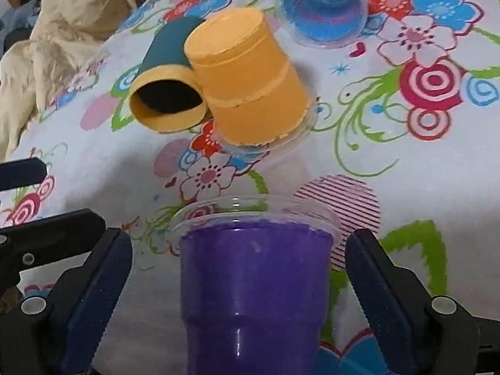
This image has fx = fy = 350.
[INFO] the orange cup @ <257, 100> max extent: 3.6 inches
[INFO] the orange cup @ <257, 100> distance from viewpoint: 8.3 inches
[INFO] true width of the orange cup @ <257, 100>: 2.3 inches
